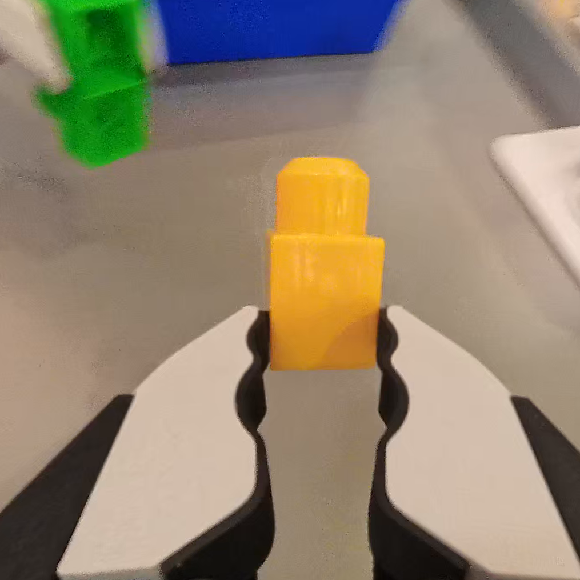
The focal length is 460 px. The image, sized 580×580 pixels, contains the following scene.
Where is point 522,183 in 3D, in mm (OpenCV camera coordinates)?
(216, -95, 427)

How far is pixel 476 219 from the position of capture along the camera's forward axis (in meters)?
0.396

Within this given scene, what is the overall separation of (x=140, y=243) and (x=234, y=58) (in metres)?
0.211

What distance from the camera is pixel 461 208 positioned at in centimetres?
39.9

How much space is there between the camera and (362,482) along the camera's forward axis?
0.257m

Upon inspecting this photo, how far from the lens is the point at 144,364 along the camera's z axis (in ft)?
0.895

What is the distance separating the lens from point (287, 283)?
0.126 meters

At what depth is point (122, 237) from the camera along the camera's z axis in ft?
1.043

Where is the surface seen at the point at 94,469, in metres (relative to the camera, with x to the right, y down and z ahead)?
(-0.032, 0.030, 0.076)

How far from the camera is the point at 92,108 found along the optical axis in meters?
0.210

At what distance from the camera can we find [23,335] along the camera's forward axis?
0.269m

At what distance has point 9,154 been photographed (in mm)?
336

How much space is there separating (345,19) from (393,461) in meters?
0.455

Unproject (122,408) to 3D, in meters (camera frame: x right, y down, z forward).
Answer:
(-0.032, 0.024, 0.089)
